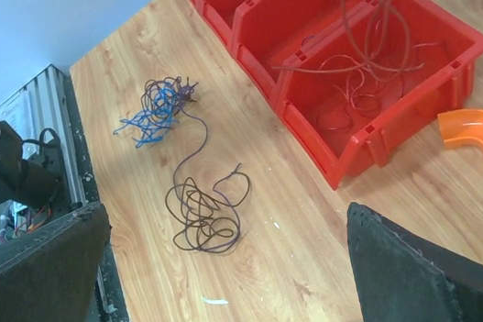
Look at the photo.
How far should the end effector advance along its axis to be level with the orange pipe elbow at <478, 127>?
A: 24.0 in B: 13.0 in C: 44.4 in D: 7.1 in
D
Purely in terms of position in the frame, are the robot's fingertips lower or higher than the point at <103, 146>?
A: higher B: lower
B
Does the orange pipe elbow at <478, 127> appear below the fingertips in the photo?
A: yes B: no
B
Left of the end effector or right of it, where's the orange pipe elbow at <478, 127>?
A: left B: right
B
